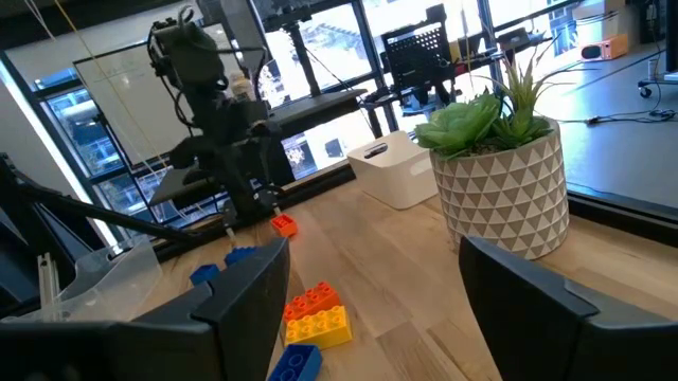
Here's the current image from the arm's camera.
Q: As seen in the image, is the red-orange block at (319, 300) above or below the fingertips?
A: In the image, the red-orange block at (319, 300) is below the fingertips.
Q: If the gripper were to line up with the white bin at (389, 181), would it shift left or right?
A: Right, no doubt.
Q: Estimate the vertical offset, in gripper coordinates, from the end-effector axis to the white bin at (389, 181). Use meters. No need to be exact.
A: It's 0.12 m down.
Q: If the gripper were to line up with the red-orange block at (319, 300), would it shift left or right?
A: Left, no doubt.
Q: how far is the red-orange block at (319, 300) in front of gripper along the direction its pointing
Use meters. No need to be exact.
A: It's 0.22 m.
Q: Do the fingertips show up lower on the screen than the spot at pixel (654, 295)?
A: No.
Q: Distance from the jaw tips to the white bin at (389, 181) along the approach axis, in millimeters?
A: Something like 423 mm.
